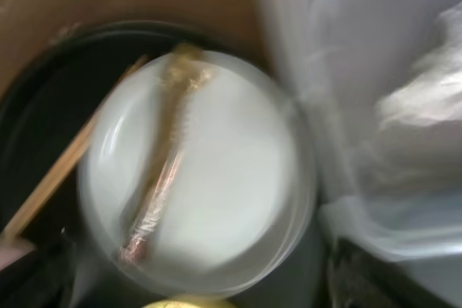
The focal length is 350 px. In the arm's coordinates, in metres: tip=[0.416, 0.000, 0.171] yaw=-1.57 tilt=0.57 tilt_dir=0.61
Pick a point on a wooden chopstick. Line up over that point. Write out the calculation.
Wooden chopstick: pixel (79, 144)
Where the gripper would land: (280, 180)
Gap right in the picture ≈ -0.188 m
Gap up in the picture ≈ 0.024 m
Picture right, in the arm's axes = (cos(yaw), sin(yaw)) = (cos(-1.57), sin(-1.57)) = (0.001, -1.000)
Picture up, in the arm's axes = (-sin(yaw), cos(yaw)) = (1.000, 0.001)
Move = gap right * picture right + gap up * picture up = -0.188 * (0.001, -1.000) + 0.024 * (1.000, 0.001) = (0.024, 0.188) m
New position = tip + move = (0.416, 0.000) + (0.024, 0.188) = (0.440, 0.188) m
Length of the move = sqrt(0.024^2 + 0.188^2) = 0.190 m
Lined up to begin with (within 0.02 m)? 0.190 >= 0.02, so no
